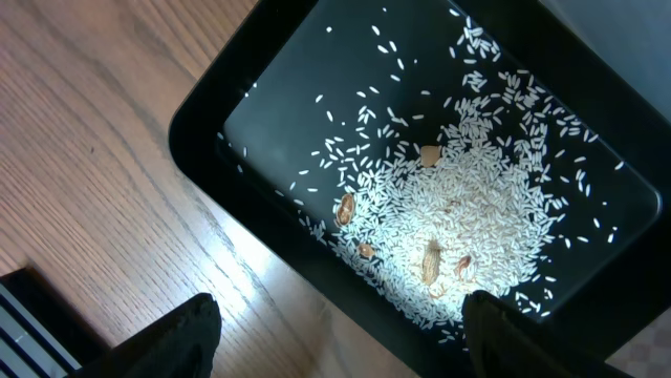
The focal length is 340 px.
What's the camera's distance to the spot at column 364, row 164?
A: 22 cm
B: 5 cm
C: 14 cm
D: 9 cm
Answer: A
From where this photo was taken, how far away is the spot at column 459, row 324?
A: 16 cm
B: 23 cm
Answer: B
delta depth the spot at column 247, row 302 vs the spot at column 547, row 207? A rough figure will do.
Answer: 3 cm
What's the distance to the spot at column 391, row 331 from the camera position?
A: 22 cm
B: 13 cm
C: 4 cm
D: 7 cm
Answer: A
